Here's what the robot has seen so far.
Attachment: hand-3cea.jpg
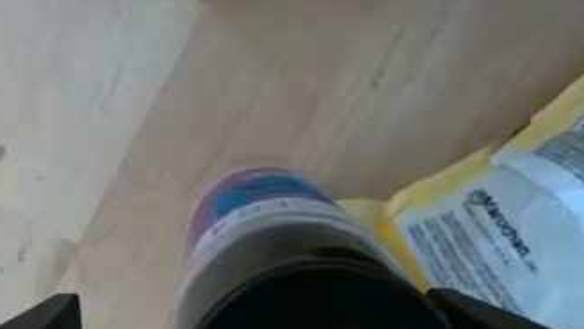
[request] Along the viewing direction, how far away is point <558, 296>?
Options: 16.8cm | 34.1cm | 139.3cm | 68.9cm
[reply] 16.8cm
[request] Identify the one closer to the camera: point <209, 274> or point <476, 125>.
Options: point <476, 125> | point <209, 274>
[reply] point <209, 274>
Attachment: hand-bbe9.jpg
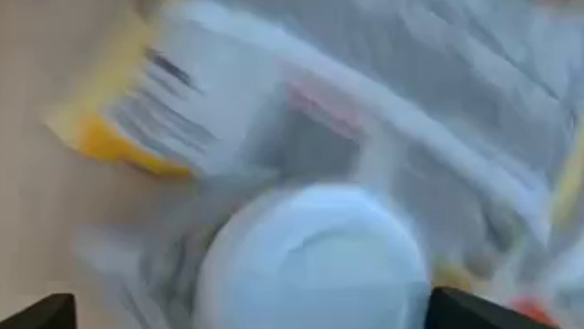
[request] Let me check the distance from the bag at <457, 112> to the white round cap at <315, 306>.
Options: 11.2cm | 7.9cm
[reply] 7.9cm
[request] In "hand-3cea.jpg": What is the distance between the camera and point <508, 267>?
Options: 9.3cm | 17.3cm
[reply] 17.3cm
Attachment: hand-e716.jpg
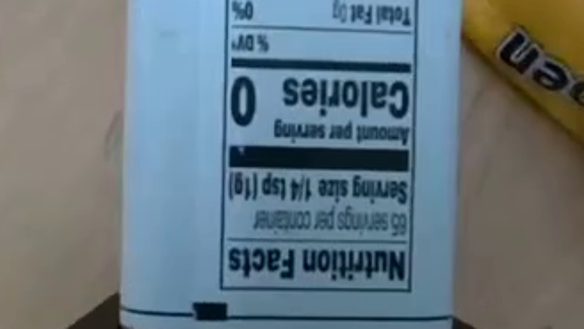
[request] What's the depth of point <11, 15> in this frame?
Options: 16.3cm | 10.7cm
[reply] 10.7cm
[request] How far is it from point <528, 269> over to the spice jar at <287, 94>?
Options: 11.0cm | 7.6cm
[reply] 7.6cm
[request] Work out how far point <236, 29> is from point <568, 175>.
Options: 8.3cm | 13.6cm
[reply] 8.3cm
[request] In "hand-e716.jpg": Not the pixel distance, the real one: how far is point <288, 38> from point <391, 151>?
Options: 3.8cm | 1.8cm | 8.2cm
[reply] 1.8cm
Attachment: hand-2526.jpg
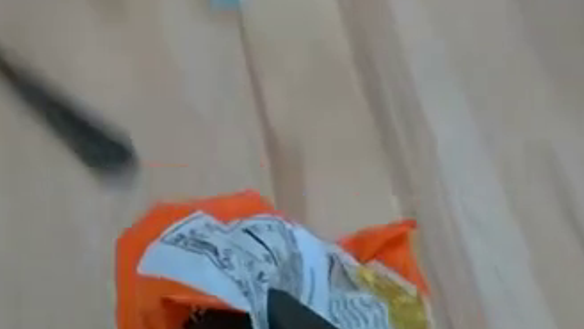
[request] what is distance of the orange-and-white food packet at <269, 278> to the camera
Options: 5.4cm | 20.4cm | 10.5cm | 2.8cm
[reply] 10.5cm
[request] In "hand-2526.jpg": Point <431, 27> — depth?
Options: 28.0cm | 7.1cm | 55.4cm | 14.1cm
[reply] 28.0cm
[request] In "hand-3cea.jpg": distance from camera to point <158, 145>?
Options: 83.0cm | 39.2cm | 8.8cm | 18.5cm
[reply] 18.5cm
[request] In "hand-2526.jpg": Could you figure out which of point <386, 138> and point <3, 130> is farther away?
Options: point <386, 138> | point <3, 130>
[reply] point <386, 138>
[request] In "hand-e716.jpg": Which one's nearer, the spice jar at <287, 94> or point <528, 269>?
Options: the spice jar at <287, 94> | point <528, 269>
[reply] the spice jar at <287, 94>
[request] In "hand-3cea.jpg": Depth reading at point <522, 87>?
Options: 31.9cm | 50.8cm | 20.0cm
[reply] 20.0cm
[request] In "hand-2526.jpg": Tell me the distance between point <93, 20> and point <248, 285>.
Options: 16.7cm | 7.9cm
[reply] 16.7cm
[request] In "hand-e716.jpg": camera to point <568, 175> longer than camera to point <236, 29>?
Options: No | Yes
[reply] Yes
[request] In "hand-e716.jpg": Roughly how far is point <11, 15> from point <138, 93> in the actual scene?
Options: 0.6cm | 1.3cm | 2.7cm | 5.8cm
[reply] 5.8cm
